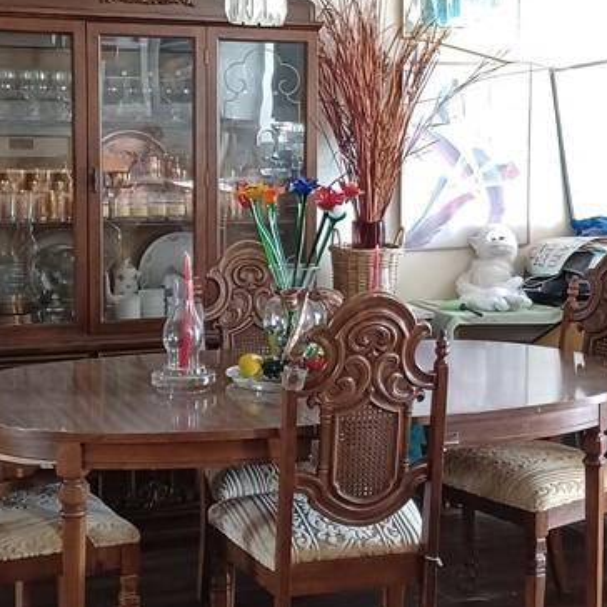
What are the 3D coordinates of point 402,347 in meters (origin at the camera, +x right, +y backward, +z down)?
(0.21, -2.94, 0.09)

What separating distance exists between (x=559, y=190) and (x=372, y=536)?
2709 mm

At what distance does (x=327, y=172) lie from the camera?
5.09m

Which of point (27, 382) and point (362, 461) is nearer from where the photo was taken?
point (362, 461)

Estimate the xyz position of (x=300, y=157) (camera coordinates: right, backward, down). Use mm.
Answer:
(-7, -4817, -517)

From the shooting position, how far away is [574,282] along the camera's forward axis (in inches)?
164

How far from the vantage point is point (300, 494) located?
10.1 ft

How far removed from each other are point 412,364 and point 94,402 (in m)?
0.82

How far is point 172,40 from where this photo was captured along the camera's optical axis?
4.56 m

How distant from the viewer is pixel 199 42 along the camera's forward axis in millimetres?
4558

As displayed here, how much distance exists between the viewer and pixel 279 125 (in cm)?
479

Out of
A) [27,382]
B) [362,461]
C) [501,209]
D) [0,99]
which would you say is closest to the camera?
[362,461]

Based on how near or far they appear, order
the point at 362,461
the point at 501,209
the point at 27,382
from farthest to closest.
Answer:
the point at 501,209
the point at 27,382
the point at 362,461

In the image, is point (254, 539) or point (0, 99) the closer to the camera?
point (254, 539)

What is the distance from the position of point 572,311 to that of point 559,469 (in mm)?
668

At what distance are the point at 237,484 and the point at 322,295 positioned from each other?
1.87 ft

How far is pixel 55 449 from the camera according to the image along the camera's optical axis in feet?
9.87

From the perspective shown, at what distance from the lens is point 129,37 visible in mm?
4512

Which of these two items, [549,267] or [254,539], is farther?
[549,267]

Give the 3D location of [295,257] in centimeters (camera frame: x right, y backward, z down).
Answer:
(-2, -452, -15)

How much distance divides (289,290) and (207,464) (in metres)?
0.67

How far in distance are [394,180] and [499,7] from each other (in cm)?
86

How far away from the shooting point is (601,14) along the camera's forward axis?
17.9ft
